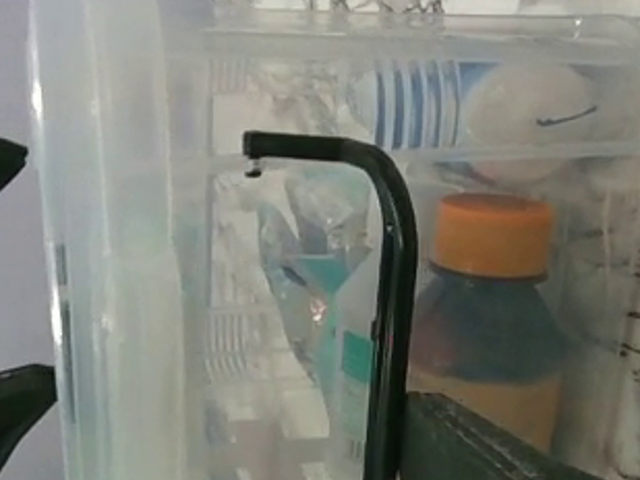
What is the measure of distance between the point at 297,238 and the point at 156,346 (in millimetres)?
39

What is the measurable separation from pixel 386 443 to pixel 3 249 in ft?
2.136

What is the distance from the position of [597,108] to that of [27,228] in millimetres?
616

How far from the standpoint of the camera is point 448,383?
7.79 inches

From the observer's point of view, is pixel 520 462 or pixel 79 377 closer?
pixel 520 462

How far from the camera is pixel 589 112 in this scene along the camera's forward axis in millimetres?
198

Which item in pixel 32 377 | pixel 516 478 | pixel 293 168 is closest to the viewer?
pixel 516 478

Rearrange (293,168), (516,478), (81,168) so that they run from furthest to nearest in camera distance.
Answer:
(293,168)
(81,168)
(516,478)

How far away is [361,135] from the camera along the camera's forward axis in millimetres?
176

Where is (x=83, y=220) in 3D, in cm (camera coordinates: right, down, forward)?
(-4.4, -0.4, 14.7)

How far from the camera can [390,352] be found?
0.141 metres

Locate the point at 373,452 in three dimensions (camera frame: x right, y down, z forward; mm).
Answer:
(9, 37, 141)

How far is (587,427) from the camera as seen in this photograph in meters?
0.219

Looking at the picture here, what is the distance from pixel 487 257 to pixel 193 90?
0.080 meters

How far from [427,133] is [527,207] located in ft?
0.102

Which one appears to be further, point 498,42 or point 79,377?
point 498,42

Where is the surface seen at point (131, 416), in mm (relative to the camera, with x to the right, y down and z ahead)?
(-36, 34, 152)

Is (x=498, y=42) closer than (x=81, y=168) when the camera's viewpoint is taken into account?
No

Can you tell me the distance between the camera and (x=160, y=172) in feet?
0.492

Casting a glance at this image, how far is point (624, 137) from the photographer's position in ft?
0.660

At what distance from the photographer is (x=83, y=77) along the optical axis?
0.147 m

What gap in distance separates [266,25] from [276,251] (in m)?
0.045

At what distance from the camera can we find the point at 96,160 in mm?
147
